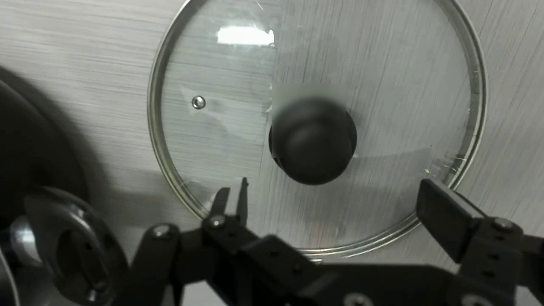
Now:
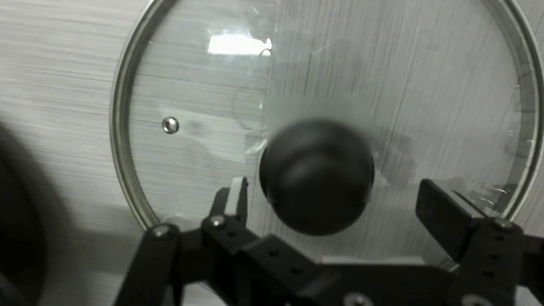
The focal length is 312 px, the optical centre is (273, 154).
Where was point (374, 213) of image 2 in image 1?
[357, 174]
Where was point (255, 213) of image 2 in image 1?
[262, 175]
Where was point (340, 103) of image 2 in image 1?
[331, 86]
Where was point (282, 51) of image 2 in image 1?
[287, 44]
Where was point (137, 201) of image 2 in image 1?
[167, 166]
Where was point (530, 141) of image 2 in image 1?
[476, 116]
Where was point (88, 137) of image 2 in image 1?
[126, 113]
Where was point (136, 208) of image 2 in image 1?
[166, 172]
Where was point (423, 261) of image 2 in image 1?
[395, 212]
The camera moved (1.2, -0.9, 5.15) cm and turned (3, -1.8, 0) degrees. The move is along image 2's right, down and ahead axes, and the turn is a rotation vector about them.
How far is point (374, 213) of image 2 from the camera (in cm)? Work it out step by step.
In image 1: (357, 174)
Lens distortion: small
Corrected for the turn = (357, 174) rotated by (-3, 1.8, 0) degrees = (368, 191)
Disparity in y = 191 - 213 = -22 px
Pixels from centre = 191 - 154 = 37 px
Depth = (focal length · move down - pixels from centre · move ahead) / disparity = (312 · (-0.9) - 37 · 5.15) / (-22) = (-280.8 - 190.55) / (-22) = -471.35 / (-22) = 21.4 cm
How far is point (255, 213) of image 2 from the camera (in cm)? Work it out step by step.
In image 1: (262, 175)
Lens distortion: small
Corrected for the turn = (262, 175) rotated by (-3, 1.8, 0) degrees = (272, 191)
Disparity in y = 191 - 213 = -22 px
Pixels from centre = 191 - 154 = 37 px
Depth = (focal length · move down - pixels from centre · move ahead) / disparity = (312 · (-0.9) - 37 · 5.15) / (-22) = (-280.8 - 190.55) / (-22) = -471.35 / (-22) = 21.4 cm
